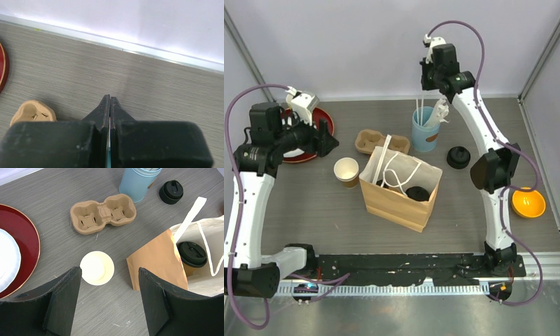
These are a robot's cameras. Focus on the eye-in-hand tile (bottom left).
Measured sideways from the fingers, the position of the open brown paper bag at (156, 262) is 9.3 cm to the right.
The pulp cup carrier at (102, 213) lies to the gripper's left.
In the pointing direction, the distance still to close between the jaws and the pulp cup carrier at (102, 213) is 29.7 cm.
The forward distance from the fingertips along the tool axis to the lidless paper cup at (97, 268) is 12.1 cm.
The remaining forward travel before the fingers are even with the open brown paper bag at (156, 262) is 8.2 cm.
